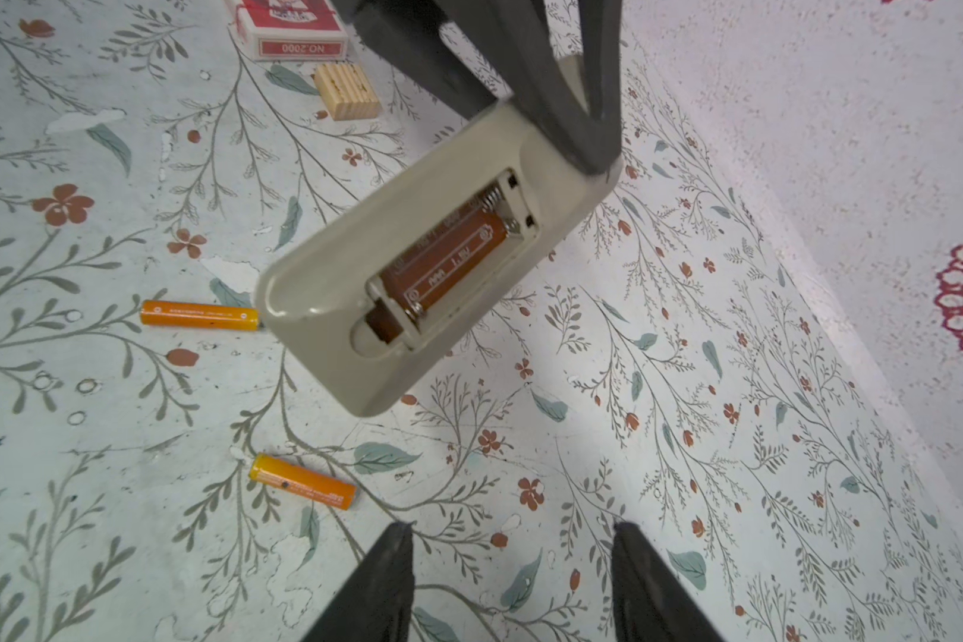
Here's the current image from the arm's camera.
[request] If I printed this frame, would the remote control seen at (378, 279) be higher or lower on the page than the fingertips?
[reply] The remote control seen at (378, 279) is higher in the frame.
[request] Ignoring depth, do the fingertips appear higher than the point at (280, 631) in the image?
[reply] Yes.
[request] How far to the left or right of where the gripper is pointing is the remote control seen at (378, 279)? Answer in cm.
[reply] It's 3.2 cm left.
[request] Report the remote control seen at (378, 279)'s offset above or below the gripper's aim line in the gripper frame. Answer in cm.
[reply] 5.0 cm up.
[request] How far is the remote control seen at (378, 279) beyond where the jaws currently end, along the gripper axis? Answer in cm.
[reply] 3.2 cm more.
